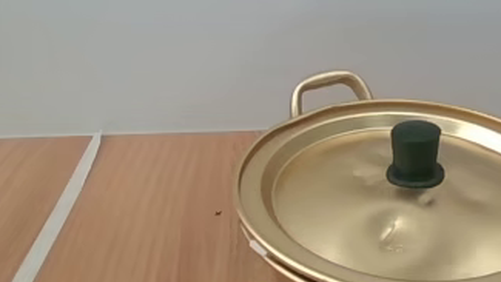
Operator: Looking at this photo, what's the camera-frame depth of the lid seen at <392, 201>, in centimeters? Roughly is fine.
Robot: The camera is 27 cm from the lid seen at <392, 201>.
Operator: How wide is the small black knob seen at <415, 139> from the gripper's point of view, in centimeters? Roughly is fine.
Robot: About 2 cm across.
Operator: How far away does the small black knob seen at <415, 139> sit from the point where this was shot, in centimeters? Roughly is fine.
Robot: Looks like 27 cm.
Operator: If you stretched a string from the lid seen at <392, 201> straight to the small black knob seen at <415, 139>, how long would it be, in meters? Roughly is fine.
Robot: Best guess: 0.03 m.
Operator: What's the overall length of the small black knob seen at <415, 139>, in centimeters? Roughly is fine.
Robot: Roughly 3 cm at its longest.
